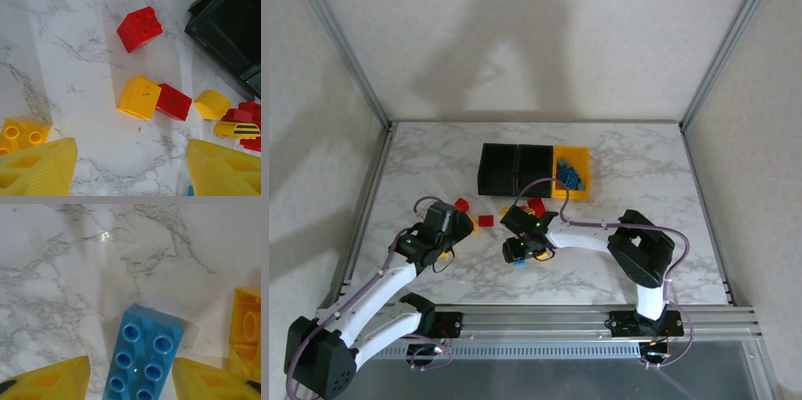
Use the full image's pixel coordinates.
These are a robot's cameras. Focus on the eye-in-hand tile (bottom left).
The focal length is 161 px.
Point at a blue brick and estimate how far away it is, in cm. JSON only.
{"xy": [144, 357], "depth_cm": 8.4}
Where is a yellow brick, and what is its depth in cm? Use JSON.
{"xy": [246, 327], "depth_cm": 7.2}
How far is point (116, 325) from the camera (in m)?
0.107
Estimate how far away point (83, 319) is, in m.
0.114
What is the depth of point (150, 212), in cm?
8.7
